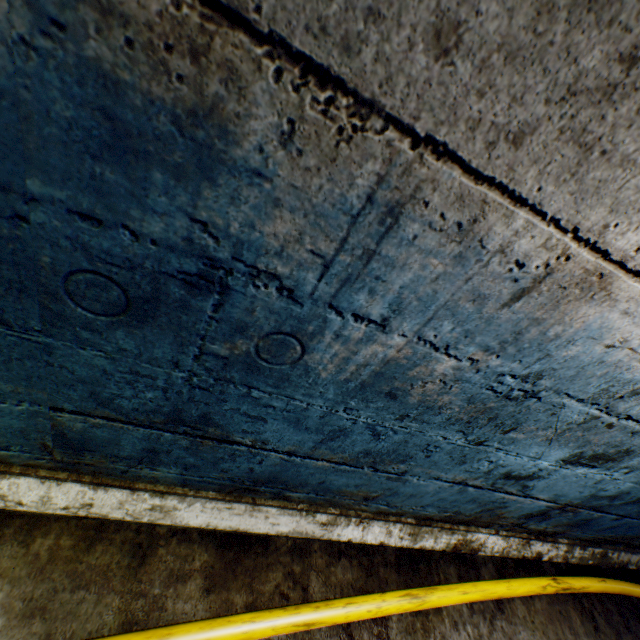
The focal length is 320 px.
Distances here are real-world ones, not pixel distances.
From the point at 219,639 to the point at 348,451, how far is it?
804mm

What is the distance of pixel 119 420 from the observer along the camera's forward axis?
36.5 inches

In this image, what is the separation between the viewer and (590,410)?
98 cm

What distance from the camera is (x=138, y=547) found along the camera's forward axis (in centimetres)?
123

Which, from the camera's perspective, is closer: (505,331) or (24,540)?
(505,331)

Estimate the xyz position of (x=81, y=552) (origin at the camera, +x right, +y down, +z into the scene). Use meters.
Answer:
(-0.86, 0.84, 1.15)

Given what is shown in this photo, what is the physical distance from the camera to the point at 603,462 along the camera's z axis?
4.11ft

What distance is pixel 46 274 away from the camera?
58cm

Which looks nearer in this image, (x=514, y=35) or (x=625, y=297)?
(x=514, y=35)

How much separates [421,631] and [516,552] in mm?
879

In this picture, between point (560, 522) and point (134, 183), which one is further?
point (560, 522)

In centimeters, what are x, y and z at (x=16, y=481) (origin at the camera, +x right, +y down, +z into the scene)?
(-105, 56, 111)

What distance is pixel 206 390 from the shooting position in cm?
84

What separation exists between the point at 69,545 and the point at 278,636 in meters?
0.86

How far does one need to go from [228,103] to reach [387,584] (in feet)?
6.53

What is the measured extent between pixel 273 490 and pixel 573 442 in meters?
1.14

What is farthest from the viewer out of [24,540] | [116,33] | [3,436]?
[24,540]

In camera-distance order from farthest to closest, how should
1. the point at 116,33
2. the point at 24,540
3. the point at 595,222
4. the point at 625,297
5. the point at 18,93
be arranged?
1. the point at 24,540
2. the point at 625,297
3. the point at 595,222
4. the point at 18,93
5. the point at 116,33

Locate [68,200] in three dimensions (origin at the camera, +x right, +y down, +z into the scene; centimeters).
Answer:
(-39, -18, 49)

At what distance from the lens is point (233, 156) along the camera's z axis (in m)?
0.46

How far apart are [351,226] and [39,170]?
0.47 m

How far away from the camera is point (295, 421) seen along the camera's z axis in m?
0.96

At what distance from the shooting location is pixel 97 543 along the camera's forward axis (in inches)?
46.7
